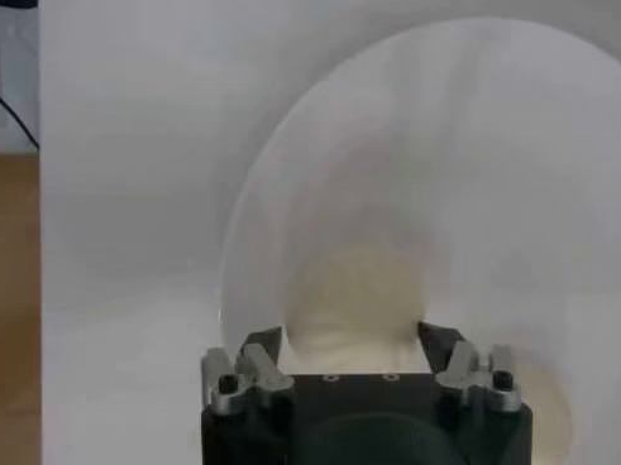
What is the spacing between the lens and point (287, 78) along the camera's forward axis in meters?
0.24

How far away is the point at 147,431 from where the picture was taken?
0.800 feet

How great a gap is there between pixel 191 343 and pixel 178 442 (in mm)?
61

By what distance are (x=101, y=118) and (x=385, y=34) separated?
0.17 m

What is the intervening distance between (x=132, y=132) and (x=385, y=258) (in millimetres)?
158

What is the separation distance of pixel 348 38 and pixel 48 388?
0.854 ft

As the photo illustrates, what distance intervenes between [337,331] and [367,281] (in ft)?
0.12

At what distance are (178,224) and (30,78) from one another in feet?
2.13

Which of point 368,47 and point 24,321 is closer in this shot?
point 368,47

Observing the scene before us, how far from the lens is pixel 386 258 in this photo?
0.25 m

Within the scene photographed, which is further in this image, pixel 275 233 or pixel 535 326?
pixel 535 326

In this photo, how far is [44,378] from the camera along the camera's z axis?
0.23m

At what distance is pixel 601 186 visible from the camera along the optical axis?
0.26 m

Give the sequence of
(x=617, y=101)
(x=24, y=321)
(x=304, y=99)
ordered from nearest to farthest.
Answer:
(x=304, y=99) → (x=617, y=101) → (x=24, y=321)

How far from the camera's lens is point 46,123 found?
0.744 ft

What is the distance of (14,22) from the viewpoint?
2.248 feet

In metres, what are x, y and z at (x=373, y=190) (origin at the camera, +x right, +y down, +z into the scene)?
(0.037, -0.025, 0.244)

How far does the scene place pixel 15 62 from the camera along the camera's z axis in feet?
2.28

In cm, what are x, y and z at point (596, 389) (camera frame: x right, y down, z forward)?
(19.7, 10.8, 27.2)

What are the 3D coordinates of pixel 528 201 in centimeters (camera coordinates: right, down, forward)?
(13.8, -2.0, 25.7)

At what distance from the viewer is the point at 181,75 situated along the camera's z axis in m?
0.23

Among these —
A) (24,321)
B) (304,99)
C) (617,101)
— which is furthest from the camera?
(24,321)
